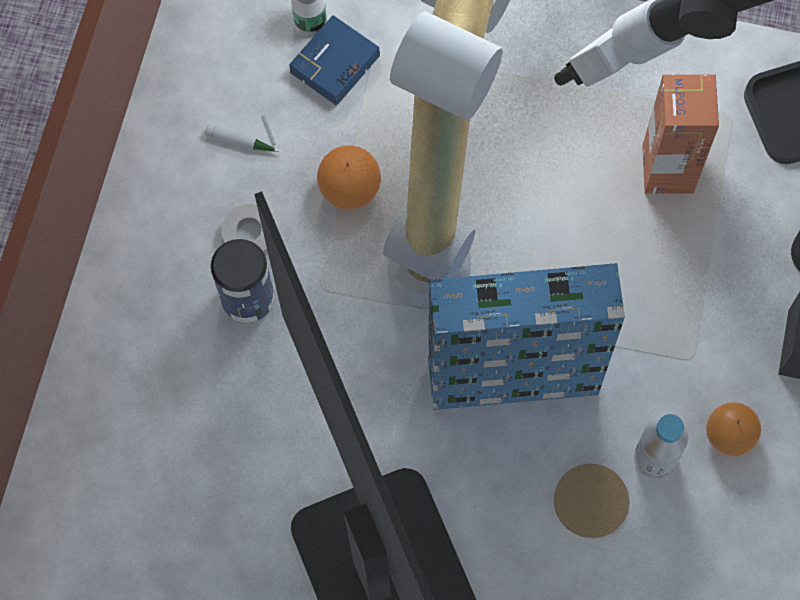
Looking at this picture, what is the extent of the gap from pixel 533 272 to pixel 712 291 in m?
0.39

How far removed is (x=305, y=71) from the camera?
224.6 cm

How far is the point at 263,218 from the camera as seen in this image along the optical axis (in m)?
1.68

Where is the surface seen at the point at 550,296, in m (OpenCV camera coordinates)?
(0.159, -0.004, 1.859)

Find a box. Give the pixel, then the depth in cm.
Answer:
[680, 133], 204.4 cm

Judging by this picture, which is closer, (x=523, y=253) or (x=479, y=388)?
(x=479, y=388)

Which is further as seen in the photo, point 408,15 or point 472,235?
point 408,15

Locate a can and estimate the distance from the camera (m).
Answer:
(242, 280), 2.054 m

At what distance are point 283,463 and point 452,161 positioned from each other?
46.9 centimetres

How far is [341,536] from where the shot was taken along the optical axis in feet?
6.78

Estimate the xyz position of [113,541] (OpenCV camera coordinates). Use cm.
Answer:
(-33.8, 28.5, 207.8)

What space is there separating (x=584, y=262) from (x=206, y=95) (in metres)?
0.53

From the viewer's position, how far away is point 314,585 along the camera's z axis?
6.720 ft

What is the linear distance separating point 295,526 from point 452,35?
0.67m

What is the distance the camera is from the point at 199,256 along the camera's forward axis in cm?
219.5

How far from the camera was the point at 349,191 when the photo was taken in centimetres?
215.3

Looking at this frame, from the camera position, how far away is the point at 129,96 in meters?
2.26

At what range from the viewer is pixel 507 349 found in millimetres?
1921

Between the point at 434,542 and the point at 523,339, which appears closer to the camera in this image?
the point at 523,339
